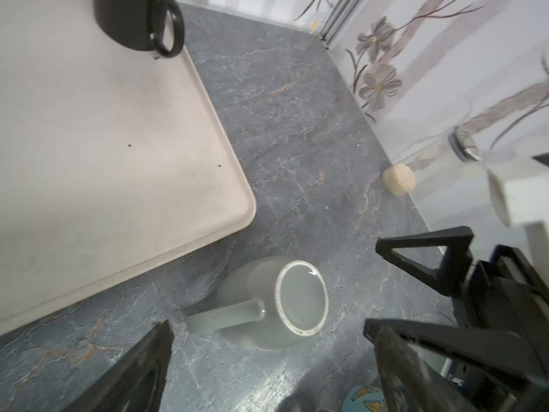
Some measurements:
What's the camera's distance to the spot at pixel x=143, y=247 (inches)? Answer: 8.8 inches, roughly.
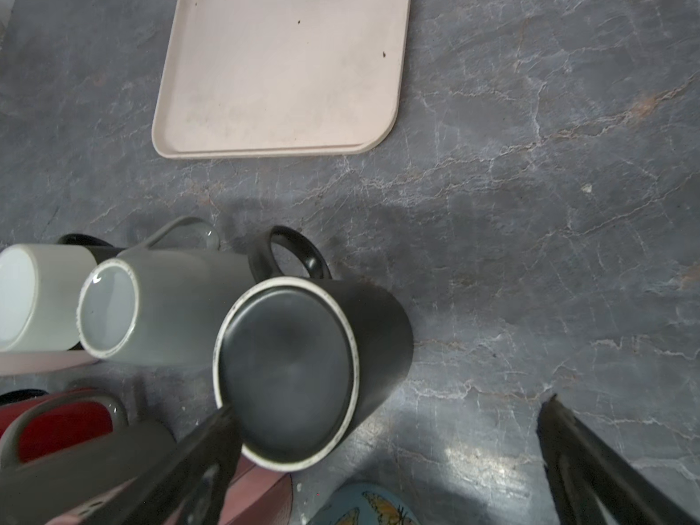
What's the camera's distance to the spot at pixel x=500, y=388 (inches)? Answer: 7.4 inches, roughly.
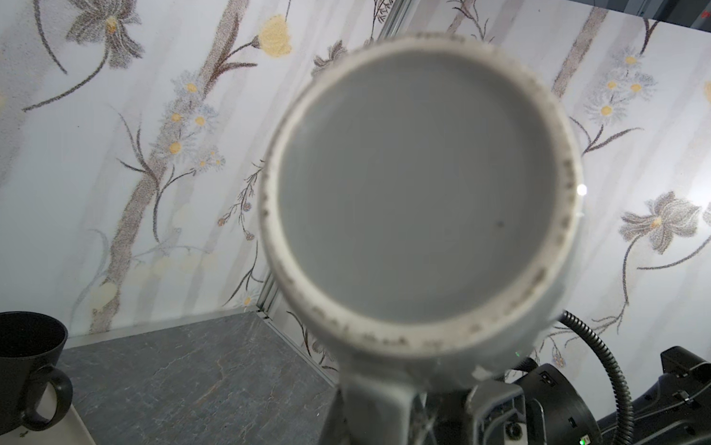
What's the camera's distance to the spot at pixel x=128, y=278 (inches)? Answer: 23.8 inches, roughly.
